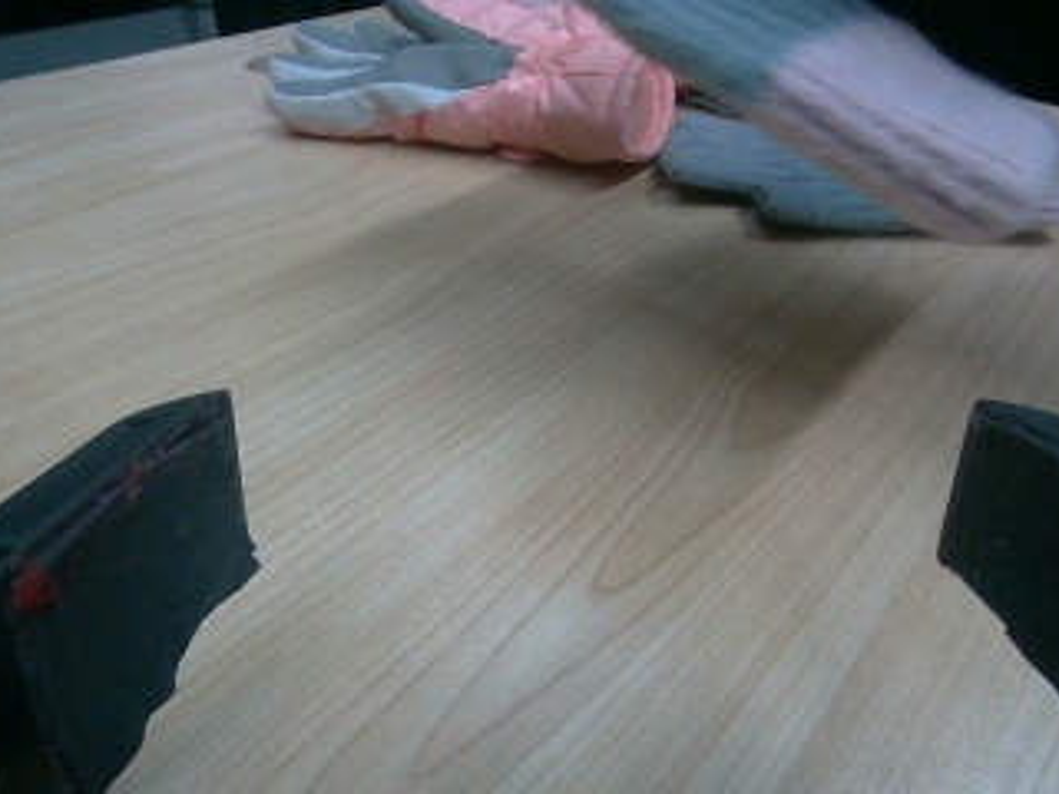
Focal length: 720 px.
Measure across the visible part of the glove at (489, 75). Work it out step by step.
True size ≈ 20.0 cm
Endpoints: (283, 55), (672, 93)
Size in pixels = √((672 − 283)² + (93 − 55)²) = 391 px
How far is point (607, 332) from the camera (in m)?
0.225
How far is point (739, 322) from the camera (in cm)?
23.0
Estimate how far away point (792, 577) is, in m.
0.155
